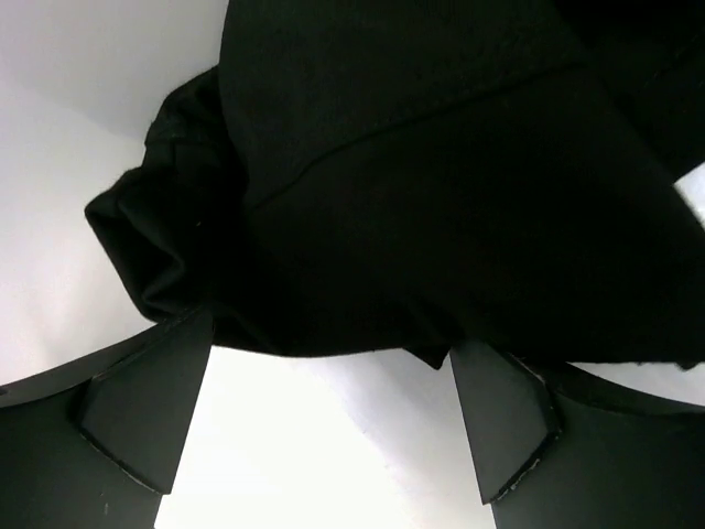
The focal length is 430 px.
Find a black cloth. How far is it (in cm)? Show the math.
Pixel: (420, 176)
Edges: (117, 183), (671, 183)
Span in the image = 671 - 117 = 554 px
Physical span ~ 15.3 cm
Distance = focal length * physical span / span in the image = 430 * 15.3 / 554 = 11.9 cm
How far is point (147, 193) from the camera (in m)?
0.14
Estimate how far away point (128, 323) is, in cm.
27.3
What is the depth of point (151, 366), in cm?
10.6
